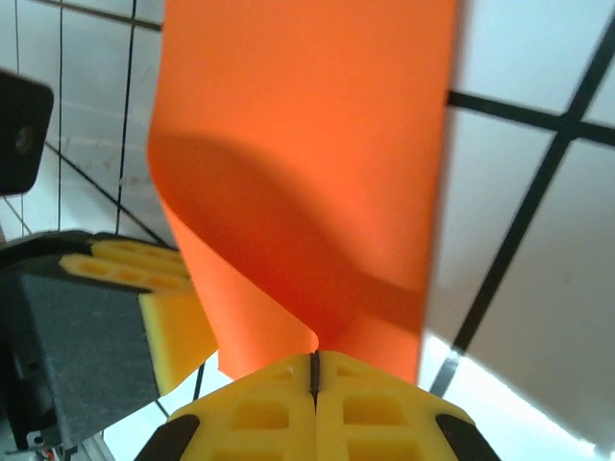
What's the depth of the point at (574, 109) in this frame? -> Estimated at 3.1 inches.
Is the point at (262, 233) farther from the camera than the point at (409, 219)? -> Yes.
Tell me: the point at (419, 195) or the point at (107, 372), which is nearer the camera? -> Should be the point at (419, 195).
Along the viewing direction, how far away is the point at (91, 292)? -> About 4.5 inches from the camera.
